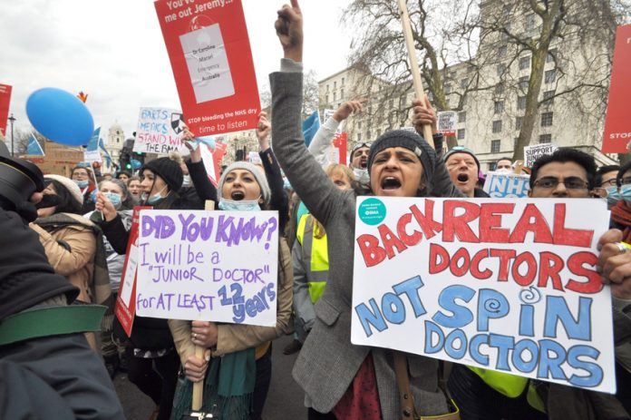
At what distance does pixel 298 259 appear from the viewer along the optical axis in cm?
289

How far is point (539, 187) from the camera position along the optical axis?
1.92 meters

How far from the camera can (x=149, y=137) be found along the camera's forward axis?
5523 mm

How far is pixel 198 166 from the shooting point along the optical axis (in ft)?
9.07

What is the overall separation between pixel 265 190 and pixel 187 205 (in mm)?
870

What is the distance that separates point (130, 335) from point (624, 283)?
2339 mm

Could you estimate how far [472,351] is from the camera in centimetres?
121

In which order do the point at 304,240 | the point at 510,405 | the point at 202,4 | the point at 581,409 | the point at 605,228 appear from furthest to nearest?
the point at 304,240 → the point at 202,4 → the point at 510,405 → the point at 581,409 → the point at 605,228

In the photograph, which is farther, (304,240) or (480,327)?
(304,240)

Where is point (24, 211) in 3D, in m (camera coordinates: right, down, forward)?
(-0.67, 0.00, 0.77)

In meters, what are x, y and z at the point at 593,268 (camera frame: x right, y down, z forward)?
(0.93, 0.20, 1.11)

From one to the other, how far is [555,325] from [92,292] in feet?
9.04

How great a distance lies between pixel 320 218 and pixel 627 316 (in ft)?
4.01

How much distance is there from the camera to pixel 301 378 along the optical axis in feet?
4.56

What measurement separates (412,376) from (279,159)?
3.51ft

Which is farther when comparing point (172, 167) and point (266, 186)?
point (172, 167)

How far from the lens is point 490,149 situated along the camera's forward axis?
41.3 meters

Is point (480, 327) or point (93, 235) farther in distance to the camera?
point (93, 235)

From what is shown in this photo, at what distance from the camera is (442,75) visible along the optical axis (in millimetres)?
16031

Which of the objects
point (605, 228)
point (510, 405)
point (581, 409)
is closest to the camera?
point (605, 228)

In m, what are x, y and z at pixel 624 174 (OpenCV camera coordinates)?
(2.23, -0.25, 2.40)

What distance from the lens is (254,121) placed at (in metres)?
2.39

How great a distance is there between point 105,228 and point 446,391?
2.26 meters
